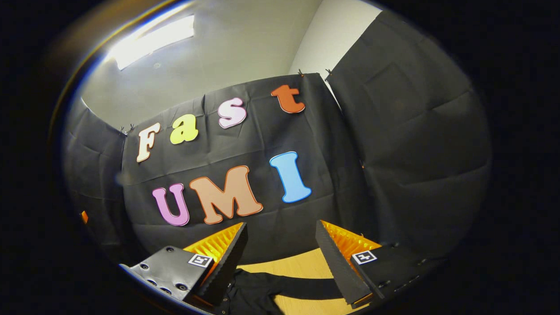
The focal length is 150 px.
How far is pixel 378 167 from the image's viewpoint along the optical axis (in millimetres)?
757

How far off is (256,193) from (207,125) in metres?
0.555

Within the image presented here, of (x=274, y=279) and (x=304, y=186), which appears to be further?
(x=304, y=186)

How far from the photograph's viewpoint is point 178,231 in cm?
58.1

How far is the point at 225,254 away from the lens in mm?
78

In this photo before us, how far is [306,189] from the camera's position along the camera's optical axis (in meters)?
0.733

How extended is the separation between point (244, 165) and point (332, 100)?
85.2cm

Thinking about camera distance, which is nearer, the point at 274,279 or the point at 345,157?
the point at 274,279

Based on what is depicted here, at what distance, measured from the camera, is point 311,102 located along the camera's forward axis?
37.45 inches

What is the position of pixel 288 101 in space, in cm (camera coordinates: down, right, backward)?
(-43.0, 5.6, -92.4)

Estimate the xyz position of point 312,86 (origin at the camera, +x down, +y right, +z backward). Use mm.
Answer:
(-651, 263, -1031)

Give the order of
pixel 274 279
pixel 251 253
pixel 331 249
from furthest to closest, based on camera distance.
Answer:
pixel 251 253
pixel 274 279
pixel 331 249

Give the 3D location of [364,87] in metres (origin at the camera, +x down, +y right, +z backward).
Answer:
(-0.562, 0.573, -0.780)

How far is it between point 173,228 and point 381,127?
1.406 meters

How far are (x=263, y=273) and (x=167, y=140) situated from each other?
3.386ft

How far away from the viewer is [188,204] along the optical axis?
0.642 meters

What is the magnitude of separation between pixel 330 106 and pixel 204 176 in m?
0.967

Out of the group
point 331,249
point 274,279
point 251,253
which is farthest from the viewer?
point 251,253

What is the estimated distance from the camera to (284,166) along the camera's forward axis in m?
0.760

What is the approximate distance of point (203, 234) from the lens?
58.4cm

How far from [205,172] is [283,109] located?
2.053ft

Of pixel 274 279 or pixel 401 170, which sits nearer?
pixel 274 279

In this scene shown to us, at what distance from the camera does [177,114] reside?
821 millimetres
